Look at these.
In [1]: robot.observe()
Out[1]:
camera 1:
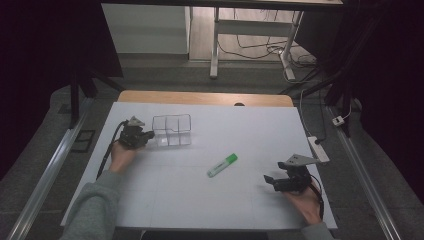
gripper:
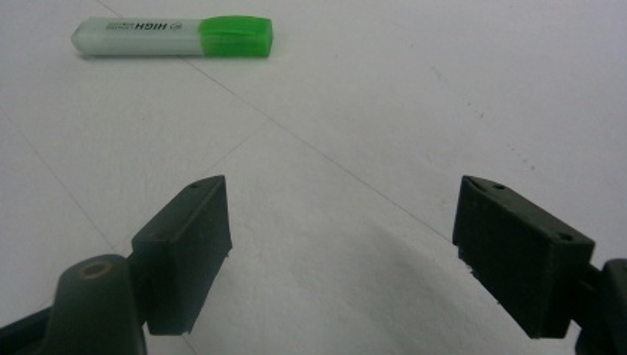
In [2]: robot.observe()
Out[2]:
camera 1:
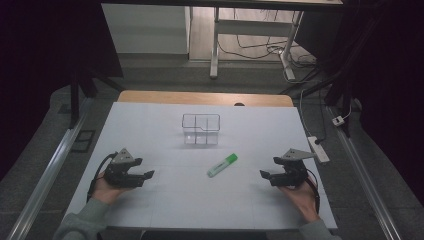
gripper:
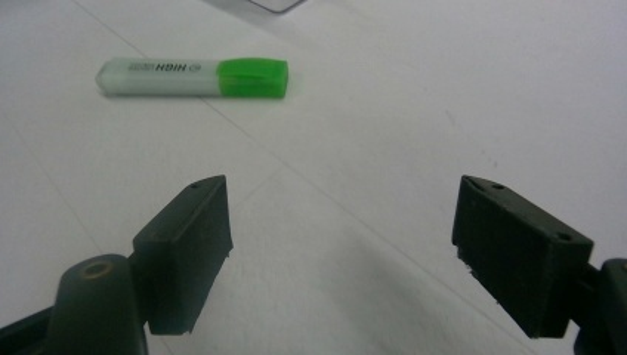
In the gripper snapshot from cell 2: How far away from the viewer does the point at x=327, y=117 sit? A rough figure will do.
19 centimeters

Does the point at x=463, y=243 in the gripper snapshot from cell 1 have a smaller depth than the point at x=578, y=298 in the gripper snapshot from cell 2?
no

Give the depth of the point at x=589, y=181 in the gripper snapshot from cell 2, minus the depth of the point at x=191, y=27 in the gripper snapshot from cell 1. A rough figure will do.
-3 centimeters

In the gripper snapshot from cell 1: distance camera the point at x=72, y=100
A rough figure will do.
18 centimeters

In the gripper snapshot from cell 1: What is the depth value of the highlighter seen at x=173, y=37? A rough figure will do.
19 centimeters

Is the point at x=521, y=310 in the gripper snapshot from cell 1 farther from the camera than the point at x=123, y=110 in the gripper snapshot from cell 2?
no

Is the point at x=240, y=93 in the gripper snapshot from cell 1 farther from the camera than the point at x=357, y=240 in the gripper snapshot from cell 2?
yes

